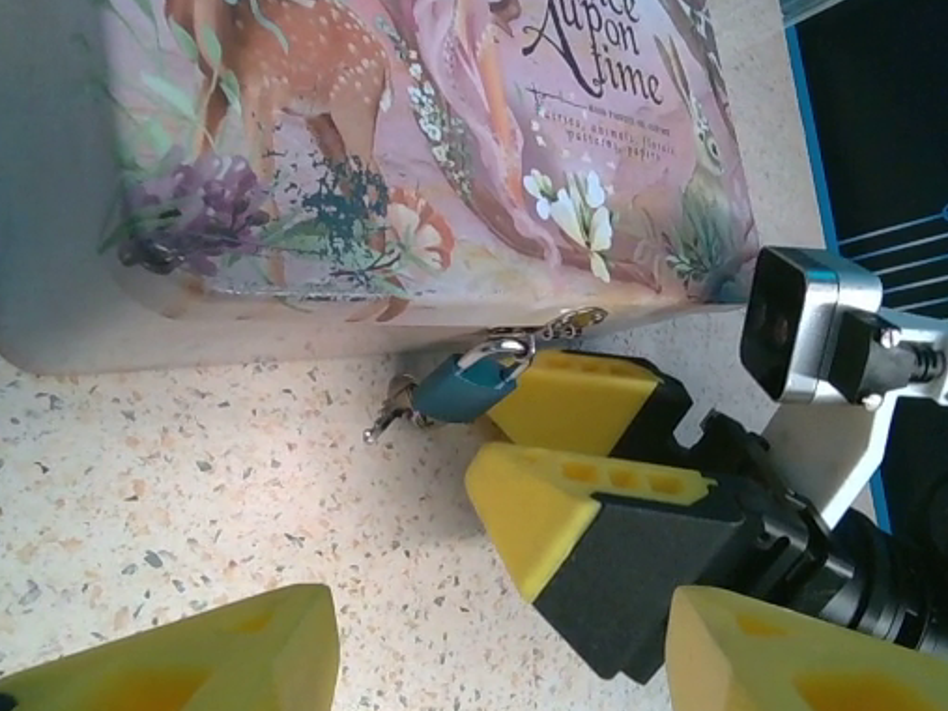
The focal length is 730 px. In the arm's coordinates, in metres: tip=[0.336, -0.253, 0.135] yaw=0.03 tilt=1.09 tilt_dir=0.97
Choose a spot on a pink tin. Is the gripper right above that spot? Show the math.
Pink tin: pixel (401, 96)
Where the gripper would land: (115, 610)
Gap right in the image ≈ 0.007 m
Gap up in the image ≈ 0.104 m
Image right, in the arm's axes = (cos(yaw), sin(yaw)) = (cos(0.03), sin(0.03)) = (1.000, 0.030)
Image up, in the arm's axes = (-sin(yaw), cos(yaw)) = (-0.030, 1.000)
Move = gap right * image right + gap up * image up = 0.007 * (1.000, 0.030) + 0.104 * (-0.030, 1.000) = (0.004, 0.104) m
New position = tip + move = (0.336, -0.253) + (0.004, 0.104) = (0.340, -0.149) m
Distance to move = sqrt(0.004^2 + 0.104^2) = 0.104 m
Lined up (within 0.02 m)? 0.104 >= 0.02, so no
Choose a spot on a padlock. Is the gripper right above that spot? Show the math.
Padlock: pixel (464, 388)
Where the gripper would land: (115, 610)
Gap right in the image ≈ 0.079 m
Gap up in the image ≈ 0.065 m
Image right, in the arm's axes = (cos(yaw), sin(yaw)) = (cos(0.03), sin(0.03)) = (1.000, 0.030)
Image up, in the arm's axes = (-sin(yaw), cos(yaw)) = (-0.030, 1.000)
Move = gap right * image right + gap up * image up = 0.079 * (1.000, 0.030) + 0.065 * (-0.030, 1.000) = (0.077, 0.067) m
New position = tip + move = (0.336, -0.253) + (0.077, 0.067) = (0.413, -0.186) m
Distance to move = sqrt(0.077^2 + 0.067^2) = 0.102 m
Lined up (within 0.02 m)? 0.102 >= 0.02, so no
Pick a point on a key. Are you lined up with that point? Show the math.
Key: pixel (393, 416)
Where the gripper would land: (115, 610)
Gap right in the image ≈ 0.078 m
Gap up in the image ≈ 0.061 m
Image right, in the arm's axes = (cos(yaw), sin(yaw)) = (cos(0.03), sin(0.03)) = (1.000, 0.030)
Image up, in the arm's axes = (-sin(yaw), cos(yaw)) = (-0.030, 1.000)
Move = gap right * image right + gap up * image up = 0.078 * (1.000, 0.030) + 0.061 * (-0.030, 1.000) = (0.076, 0.063) m
New position = tip + move = (0.336, -0.253) + (0.076, 0.063) = (0.412, -0.190) m
Distance to move = sqrt(0.076^2 + 0.063^2) = 0.099 m
Lined up (within 0.02 m)? 0.099 >= 0.02, so no
